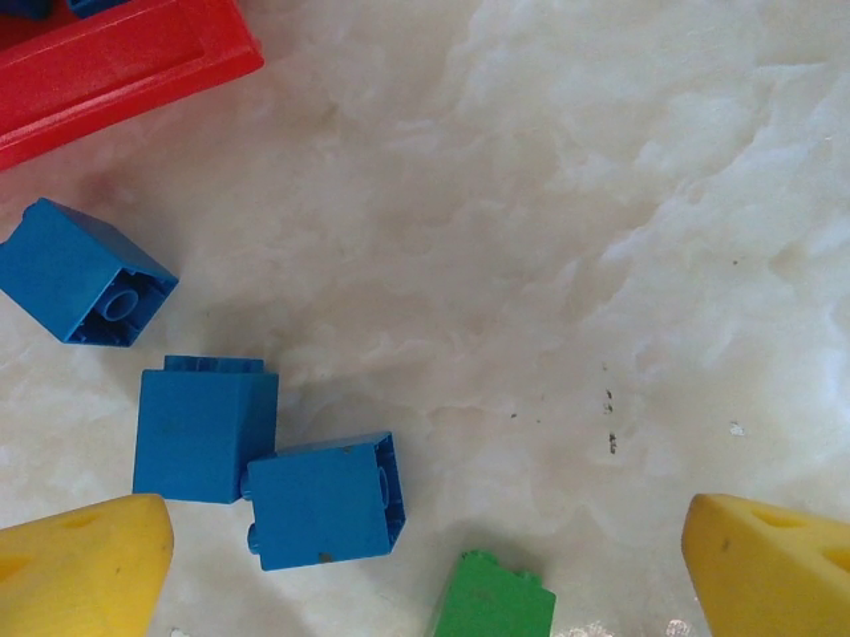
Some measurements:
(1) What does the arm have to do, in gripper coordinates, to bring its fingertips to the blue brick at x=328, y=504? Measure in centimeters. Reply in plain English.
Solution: The TCP reaches the blue brick at x=328, y=504 after a tool-frame translation of 2.8 cm to the left, 3.9 cm down and 4.3 cm forward.
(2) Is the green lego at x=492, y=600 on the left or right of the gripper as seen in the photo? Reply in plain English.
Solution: Right!
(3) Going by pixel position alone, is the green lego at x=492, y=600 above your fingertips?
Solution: No.
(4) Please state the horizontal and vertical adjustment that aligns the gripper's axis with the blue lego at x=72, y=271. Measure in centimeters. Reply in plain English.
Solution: Just 11.2 cm to the left and 1.6 cm up.
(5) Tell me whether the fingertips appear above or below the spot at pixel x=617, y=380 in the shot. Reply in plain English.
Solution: In the shot, the fingertips are below the spot at pixel x=617, y=380.
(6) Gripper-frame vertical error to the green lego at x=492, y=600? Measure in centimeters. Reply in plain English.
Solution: Looks like 6.9 cm down.
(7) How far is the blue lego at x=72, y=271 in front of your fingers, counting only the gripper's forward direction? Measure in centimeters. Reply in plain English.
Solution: About 8.7 cm.
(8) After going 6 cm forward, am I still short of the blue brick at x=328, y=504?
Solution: no
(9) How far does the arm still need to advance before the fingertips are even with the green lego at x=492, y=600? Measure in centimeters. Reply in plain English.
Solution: 3.5 cm.
